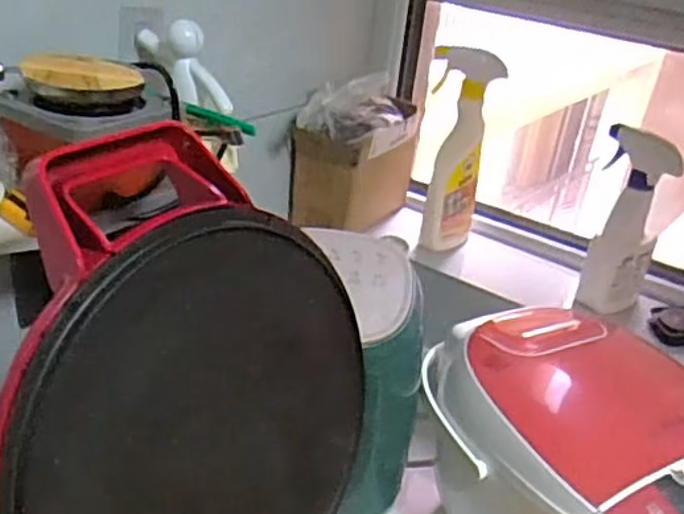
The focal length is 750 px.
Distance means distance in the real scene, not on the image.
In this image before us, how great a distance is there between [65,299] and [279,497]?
0.271 metres

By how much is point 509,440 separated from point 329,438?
0.166 meters

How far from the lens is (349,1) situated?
1135 millimetres

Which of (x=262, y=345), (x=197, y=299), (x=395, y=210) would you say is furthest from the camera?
(x=395, y=210)

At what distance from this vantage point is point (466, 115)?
3.336 ft

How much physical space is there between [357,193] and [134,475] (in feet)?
2.010

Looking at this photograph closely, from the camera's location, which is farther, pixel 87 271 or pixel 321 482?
pixel 321 482

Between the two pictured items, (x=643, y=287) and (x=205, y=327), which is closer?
(x=205, y=327)

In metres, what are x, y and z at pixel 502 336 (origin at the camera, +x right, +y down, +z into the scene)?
(0.167, 0.084, 0.780)

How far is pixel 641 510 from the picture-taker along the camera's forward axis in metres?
0.602

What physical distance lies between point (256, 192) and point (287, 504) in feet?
1.790

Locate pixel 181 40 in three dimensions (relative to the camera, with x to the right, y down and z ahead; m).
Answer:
(-0.157, -0.210, 0.747)

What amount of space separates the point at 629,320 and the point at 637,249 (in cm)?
10.0

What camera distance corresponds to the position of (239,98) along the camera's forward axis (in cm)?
96.7

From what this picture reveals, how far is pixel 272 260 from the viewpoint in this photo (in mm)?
576

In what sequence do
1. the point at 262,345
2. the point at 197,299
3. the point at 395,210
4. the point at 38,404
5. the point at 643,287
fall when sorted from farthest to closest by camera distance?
the point at 395,210 > the point at 643,287 > the point at 262,345 > the point at 197,299 > the point at 38,404

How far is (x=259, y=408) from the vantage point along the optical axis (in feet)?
1.950

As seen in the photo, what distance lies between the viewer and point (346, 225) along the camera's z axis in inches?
42.08

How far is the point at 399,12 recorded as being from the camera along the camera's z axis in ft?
3.723

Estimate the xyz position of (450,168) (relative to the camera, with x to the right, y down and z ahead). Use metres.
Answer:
(0.148, -0.119, 1.039)

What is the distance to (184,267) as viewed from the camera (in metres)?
0.517

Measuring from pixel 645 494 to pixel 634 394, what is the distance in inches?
7.47

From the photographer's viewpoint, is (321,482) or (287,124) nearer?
(321,482)
